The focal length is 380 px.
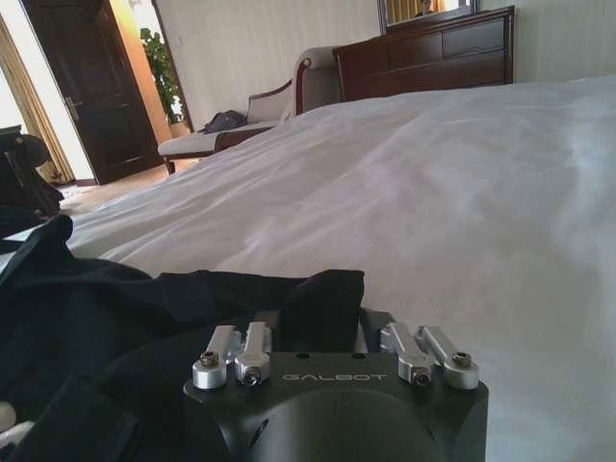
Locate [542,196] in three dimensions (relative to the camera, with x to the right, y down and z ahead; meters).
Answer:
(0.211, -0.033, 0.330)

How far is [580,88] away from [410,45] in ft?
6.343

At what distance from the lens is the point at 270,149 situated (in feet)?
2.557

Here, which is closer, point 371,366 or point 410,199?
point 371,366

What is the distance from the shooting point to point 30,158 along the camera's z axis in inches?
111.26

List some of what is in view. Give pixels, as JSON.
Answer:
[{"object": "shirt", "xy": [322, 294]}]

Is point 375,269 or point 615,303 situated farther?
point 375,269

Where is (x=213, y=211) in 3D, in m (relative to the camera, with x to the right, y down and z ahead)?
(-0.111, -0.028, 0.466)

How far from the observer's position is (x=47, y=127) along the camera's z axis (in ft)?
14.271

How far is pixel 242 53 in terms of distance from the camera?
364.6cm

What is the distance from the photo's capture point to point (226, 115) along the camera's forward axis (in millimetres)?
3757

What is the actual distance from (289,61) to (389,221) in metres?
3.474

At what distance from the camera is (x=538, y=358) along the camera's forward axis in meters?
0.186

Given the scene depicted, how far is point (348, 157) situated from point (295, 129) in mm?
480

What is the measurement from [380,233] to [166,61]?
516.7 cm

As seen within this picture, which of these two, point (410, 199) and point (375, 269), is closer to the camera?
point (375, 269)

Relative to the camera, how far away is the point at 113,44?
171.54 inches

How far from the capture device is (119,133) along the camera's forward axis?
4.503 meters
